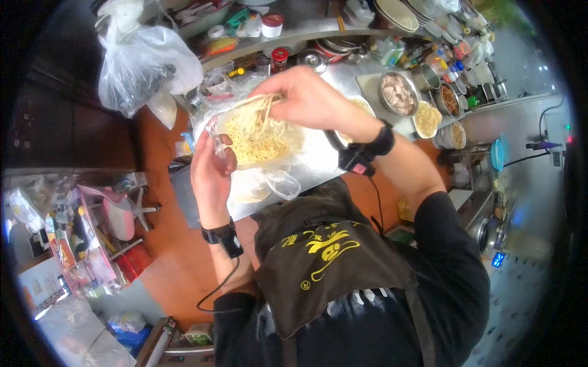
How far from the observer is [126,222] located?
0.97 meters

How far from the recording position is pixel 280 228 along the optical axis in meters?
0.46

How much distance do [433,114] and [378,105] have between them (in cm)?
31.9

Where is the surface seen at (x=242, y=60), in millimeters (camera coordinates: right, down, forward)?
(-189, -474, 577)

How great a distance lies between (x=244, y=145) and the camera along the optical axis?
1.952 feet

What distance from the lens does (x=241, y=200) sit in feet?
2.22

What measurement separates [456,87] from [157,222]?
2.68 meters

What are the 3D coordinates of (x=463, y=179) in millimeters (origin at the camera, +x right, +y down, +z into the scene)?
(2122, -79, 1608)

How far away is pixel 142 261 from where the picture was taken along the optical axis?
1289mm

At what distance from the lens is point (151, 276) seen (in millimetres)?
1289

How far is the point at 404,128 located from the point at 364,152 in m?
0.81

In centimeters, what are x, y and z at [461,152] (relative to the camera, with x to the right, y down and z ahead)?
(194.0, -38.0, 147.7)

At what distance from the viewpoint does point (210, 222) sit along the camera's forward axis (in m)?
0.31

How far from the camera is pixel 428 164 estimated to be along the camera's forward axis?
10.49 inches

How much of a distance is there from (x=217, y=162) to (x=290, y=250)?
216 mm

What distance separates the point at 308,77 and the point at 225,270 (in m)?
0.39

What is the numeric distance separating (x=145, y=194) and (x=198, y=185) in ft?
5.29

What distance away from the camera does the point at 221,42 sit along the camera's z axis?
1.275 ft
